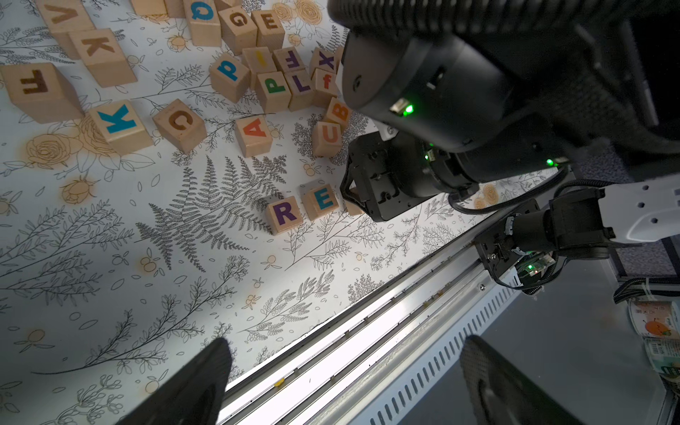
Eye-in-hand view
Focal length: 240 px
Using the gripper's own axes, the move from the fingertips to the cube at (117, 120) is 193 mm left, 61 mm up and 152 mm forward.
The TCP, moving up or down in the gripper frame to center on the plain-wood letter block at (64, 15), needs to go 135 mm up.
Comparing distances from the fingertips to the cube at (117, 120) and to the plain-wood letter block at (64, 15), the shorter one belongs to the cube.
